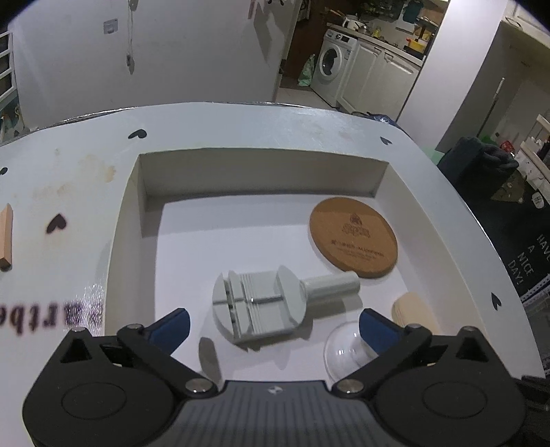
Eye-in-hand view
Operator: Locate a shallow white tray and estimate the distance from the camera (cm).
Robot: (261, 172), 25 centimeters
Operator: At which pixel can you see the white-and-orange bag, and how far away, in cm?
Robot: no white-and-orange bag visible
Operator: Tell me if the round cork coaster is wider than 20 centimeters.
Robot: nope
